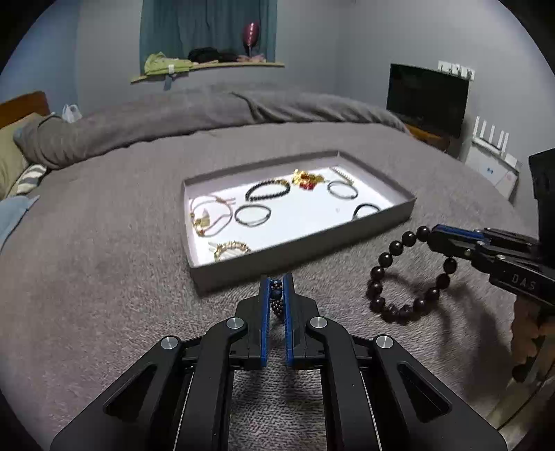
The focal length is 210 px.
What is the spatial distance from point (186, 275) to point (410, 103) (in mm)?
1783

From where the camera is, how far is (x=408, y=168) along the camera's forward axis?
42.2 centimetres

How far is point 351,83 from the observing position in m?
1.816

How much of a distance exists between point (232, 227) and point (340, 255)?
0.435 feet

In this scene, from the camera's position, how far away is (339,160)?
389 millimetres

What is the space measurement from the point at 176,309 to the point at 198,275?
0.042m

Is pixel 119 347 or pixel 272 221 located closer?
pixel 119 347

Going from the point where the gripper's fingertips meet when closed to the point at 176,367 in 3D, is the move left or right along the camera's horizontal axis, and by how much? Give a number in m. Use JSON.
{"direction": "left", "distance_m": 0.034}

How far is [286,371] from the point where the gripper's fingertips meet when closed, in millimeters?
66

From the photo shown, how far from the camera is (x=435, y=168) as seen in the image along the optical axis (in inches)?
17.66

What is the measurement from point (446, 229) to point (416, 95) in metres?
1.631

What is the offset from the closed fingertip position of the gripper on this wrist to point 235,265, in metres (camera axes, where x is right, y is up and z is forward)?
(-0.035, 0.004, 0.047)

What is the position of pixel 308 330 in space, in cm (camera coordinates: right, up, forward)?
(1.2, -4.0, 7.6)

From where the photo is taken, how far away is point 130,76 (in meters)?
1.301

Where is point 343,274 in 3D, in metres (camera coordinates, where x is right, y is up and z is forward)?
(0.065, -0.044, 0.201)

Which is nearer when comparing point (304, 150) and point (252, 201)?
point (252, 201)

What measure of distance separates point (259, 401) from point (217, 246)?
0.530ft

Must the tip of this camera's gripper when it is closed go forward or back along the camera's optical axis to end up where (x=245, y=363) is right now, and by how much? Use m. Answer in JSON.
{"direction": "back", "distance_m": 0.064}

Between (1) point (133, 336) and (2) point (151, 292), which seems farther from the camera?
(2) point (151, 292)

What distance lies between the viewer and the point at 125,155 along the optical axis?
19.74 inches

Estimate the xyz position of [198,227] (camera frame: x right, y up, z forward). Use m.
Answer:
(-0.099, 0.002, 0.258)

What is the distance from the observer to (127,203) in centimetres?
30.6

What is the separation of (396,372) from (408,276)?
0.567 feet

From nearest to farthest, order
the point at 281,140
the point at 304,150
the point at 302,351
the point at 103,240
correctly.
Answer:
1. the point at 302,351
2. the point at 103,240
3. the point at 304,150
4. the point at 281,140

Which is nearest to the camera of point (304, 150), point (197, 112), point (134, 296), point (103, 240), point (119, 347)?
point (119, 347)

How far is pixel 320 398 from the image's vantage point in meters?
0.107

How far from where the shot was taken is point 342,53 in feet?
5.777
